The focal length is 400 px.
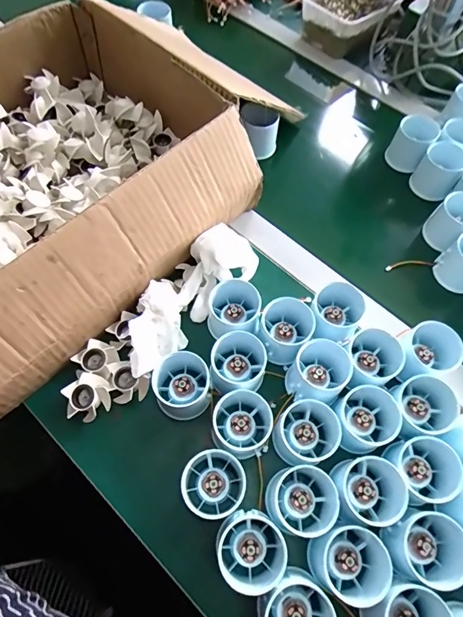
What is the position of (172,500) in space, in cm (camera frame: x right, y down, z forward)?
(-5.5, 17.7, 36.6)

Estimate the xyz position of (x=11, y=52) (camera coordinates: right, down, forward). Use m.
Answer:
(-0.272, -0.317, 0.494)

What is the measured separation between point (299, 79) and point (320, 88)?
5.3 centimetres

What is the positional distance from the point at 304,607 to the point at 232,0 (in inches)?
35.07

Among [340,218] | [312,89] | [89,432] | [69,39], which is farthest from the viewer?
[340,218]

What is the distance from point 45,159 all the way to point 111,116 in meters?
0.10

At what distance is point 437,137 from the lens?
20.50 inches

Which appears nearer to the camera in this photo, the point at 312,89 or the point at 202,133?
the point at 202,133

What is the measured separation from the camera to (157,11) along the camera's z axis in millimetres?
628

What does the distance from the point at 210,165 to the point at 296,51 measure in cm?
41.0

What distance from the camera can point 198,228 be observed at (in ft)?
1.39

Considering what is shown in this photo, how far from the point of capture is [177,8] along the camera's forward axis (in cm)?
95.4

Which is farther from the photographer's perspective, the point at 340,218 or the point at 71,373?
the point at 340,218

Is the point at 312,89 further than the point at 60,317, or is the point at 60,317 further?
the point at 312,89

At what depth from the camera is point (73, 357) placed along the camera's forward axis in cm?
39.8

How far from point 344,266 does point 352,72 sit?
56.4 centimetres

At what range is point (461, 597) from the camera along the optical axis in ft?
1.07

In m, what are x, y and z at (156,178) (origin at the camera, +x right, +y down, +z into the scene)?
(-0.071, -0.123, 0.375)

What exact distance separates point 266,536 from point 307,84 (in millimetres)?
748

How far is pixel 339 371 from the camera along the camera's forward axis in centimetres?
40.1

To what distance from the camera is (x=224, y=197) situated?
17.15 inches

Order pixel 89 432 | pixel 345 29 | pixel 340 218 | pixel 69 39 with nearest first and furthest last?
pixel 89 432 → pixel 69 39 → pixel 345 29 → pixel 340 218

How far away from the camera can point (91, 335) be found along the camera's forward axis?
0.40 m
